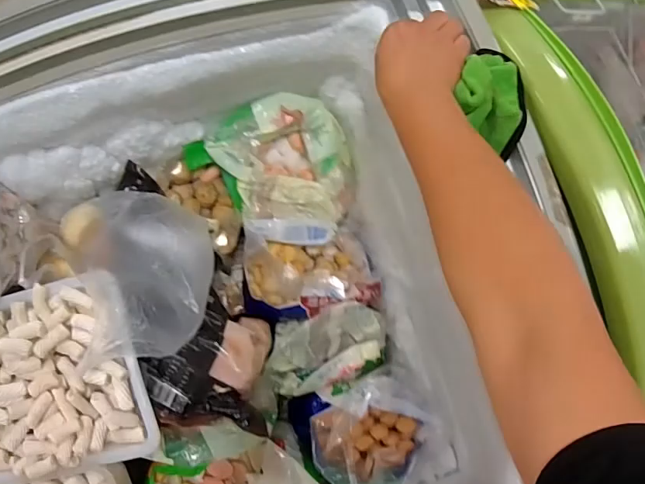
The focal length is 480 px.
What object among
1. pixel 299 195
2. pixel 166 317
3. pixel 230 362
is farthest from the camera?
pixel 299 195

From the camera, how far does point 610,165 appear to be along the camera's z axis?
416 mm

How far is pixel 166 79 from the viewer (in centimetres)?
49.4

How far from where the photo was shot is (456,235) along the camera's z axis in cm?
32.6

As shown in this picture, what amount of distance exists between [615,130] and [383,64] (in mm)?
250

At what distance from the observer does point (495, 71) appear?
1.394 ft

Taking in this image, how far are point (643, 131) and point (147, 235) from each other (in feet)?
2.90

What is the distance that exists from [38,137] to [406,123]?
0.41m

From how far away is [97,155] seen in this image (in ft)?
1.85

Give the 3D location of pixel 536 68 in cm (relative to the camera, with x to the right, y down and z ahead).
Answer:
(23.1, -19.3, 46.0)

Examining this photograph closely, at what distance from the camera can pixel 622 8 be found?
637 millimetres

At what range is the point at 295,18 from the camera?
48.8 cm

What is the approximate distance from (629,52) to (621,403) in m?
0.76

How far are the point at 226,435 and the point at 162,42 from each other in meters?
0.50

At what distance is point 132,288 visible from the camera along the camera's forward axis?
490 millimetres

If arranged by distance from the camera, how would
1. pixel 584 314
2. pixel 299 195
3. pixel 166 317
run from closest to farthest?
pixel 584 314 → pixel 166 317 → pixel 299 195

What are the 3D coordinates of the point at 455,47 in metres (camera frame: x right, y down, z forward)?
(0.123, -0.185, 0.412)

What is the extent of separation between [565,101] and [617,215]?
13.5 cm

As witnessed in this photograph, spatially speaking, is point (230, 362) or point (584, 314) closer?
point (584, 314)

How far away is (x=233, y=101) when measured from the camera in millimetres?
612

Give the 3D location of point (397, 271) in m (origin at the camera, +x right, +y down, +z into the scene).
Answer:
(0.112, 0.044, 0.704)

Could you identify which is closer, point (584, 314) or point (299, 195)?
point (584, 314)
